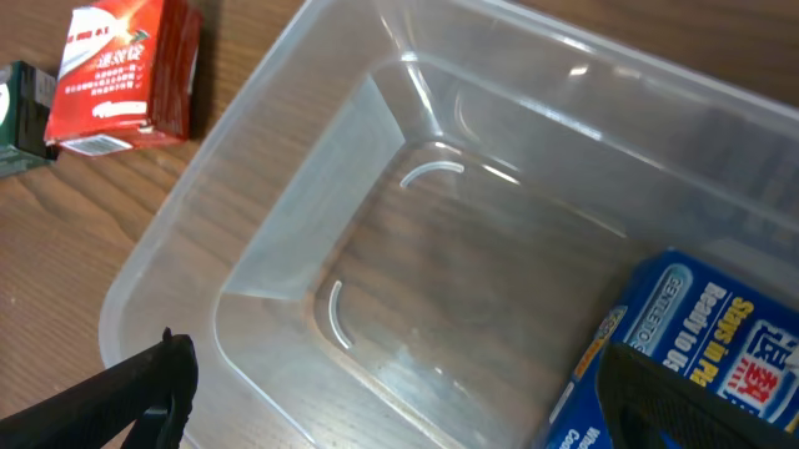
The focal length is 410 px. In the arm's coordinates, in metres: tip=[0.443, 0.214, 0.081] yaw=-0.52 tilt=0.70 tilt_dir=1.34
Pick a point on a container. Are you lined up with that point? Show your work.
Container: pixel (458, 156)
Going straight down, the gripper lands at: (442, 349)
Offset right in the image ~ 0.010 m
Offset up in the image ~ 0.087 m
Image right, in the arm's axes = (cos(yaw), sin(yaw)) = (cos(-0.52), sin(-0.52)) = (0.868, -0.497)
Image up, in the arm's axes = (-sin(yaw), cos(yaw)) = (0.497, 0.868)
Move = offset right * image right + offset up * image up = 0.010 * (0.868, -0.497) + 0.087 * (0.497, 0.868) = (0.052, 0.071) m
Goal = tip + move = (0.443, 0.214) + (0.052, 0.071) = (0.495, 0.285) m
Length of the move = sqrt(0.052**2 + 0.071**2) = 0.088 m
Lined up (within 0.02 m)? 0.088 >= 0.02, so no
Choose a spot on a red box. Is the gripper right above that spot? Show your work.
Red box: pixel (126, 75)
Going straight down, the gripper lands at: (442, 349)
Offset right in the image ~ -0.149 m
Offset up in the image ~ 0.129 m
Image right, in the arm's axes = (cos(yaw), sin(yaw)) = (cos(-0.52), sin(-0.52)) = (0.868, -0.497)
Image up, in the arm's axes = (-sin(yaw), cos(yaw)) = (0.497, 0.868)
Move = offset right * image right + offset up * image up = -0.149 * (0.868, -0.497) + 0.129 * (0.497, 0.868) = (-0.065, 0.186) m
Goal = tip + move = (0.443, 0.214) + (-0.065, 0.186) = (0.378, 0.400) m
Length of the move = sqrt((-0.065)**2 + 0.186**2) = 0.197 m
Lined up (within 0.02 m)? 0.197 >= 0.02, so no
